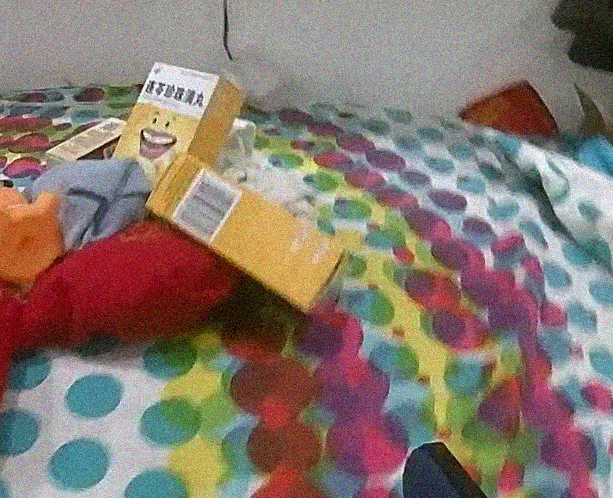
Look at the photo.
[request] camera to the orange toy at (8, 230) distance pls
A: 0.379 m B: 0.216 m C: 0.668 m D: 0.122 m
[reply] B
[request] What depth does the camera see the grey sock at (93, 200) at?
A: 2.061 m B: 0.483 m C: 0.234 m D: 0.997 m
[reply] C
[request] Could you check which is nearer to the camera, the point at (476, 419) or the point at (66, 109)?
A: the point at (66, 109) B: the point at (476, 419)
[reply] B
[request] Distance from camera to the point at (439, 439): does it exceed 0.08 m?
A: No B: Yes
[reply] B
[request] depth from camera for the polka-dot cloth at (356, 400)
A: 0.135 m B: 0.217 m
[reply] B
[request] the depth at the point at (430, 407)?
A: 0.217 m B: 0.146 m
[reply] A
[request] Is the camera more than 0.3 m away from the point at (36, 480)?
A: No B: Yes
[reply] A
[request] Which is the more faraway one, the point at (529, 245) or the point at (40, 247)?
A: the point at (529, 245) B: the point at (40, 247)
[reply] A
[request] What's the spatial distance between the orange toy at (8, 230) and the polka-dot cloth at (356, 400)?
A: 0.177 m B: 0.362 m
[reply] A
